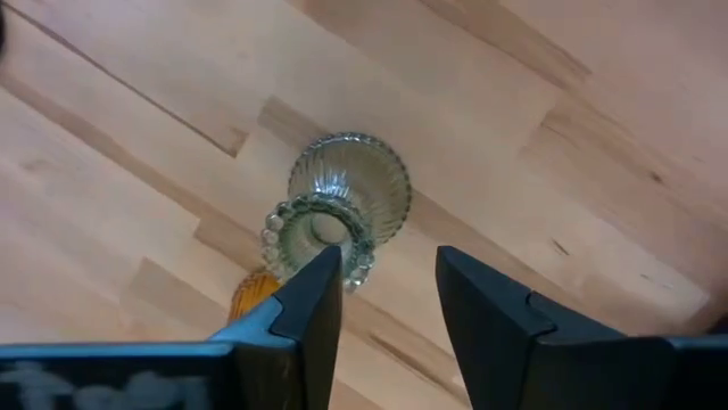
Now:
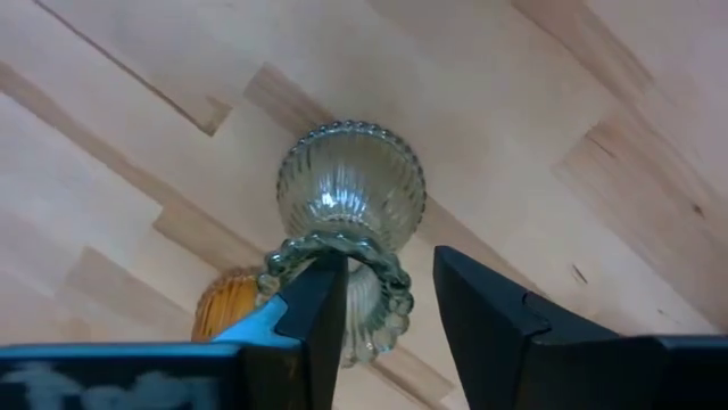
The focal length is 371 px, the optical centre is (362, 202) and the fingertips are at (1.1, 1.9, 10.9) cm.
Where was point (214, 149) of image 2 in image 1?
[237, 169]
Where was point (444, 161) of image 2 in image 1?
[424, 159]
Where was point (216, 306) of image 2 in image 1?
[244, 302]
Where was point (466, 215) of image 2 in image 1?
[449, 202]
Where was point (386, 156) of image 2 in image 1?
[372, 158]
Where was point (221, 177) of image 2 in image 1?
[244, 190]
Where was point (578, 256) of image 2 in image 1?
[556, 231]
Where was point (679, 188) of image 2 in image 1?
[636, 161]
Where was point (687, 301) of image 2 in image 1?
[669, 265]
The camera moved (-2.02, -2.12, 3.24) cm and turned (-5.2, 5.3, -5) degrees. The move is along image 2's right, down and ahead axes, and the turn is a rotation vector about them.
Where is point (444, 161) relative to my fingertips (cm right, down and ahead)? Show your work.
In image 1: (424, 159)
Lens distortion: small
With the camera's turn undone = (424, 159) rotated by (5.2, -5.3, 5) degrees = (395, 129)
Disparity in x = 395 - 444 = -49 px
Pixels from centre = 395 - 362 = 33 px
Depth = (focal length * move right - pixels from centre * move ahead) / disparity = (371 * (-2.02) - 33 * 3.24) / (-49) = (-749.42 - 106.92) / (-49) = -856.34 / (-49) = 17.5 cm
Right of the camera = (x - centre x) * depth / focal length = (444 - 362) * 17.5 / 371 = 3.9 cm
Down from the camera = (y - centre y) * depth / focal length = (161 - 202) * 17.5 / 371 = -1.9 cm
Offset = (right, down, depth) - fingertips = (3.9, -1.9, 17.5) - (1.1, 1.9, 10.9) = (2.8, -3.8, 6.6) cm
Between the fingers? no
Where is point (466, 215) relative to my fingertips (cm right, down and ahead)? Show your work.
In image 1: (449, 202)
Lens distortion: small
With the camera's turn undone = (449, 202) rotated by (5.2, -5.3, 5) degrees = (415, 175)
Disparity in x = 415 - 466 = -51 px
Pixels from centre = 415 - 362 = 53 px
Depth = (focal length * move right - pixels from centre * move ahead) / disparity = (371 * (-2.02) - 53 * 3.24) / (-51) = (-749.42 - 171.72) / (-51) = -921.14 / (-51) = 18.1 cm
Right of the camera = (x - centre x) * depth / focal length = (466 - 362) * 18.1 / 371 = 5.1 cm
Down from the camera = (y - centre y) * depth / focal length = (215 - 202) * 18.1 / 371 = 0.6 cm
Offset = (right, down, depth) - fingertips = (5.1, 0.6, 18.1) - (1.1, 1.9, 10.9) = (4.0, -1.3, 7.2) cm
Between the fingers? no
